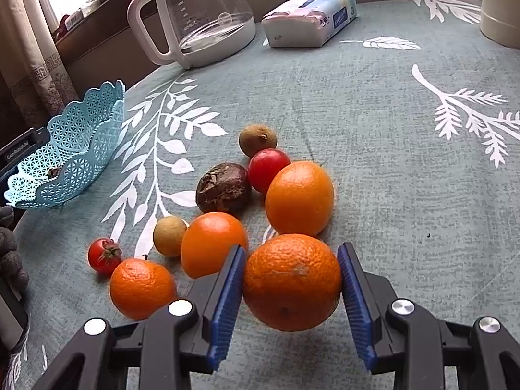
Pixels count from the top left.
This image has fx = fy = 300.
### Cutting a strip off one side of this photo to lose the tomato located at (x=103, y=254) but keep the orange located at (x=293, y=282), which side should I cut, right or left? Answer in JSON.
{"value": "left"}

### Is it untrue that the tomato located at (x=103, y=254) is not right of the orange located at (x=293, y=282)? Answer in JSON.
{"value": "no"}

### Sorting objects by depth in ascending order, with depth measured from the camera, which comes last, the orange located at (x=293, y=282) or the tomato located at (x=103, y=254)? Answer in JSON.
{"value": "the tomato"}

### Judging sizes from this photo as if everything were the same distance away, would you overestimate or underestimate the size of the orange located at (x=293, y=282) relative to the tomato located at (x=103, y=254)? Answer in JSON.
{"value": "overestimate"}

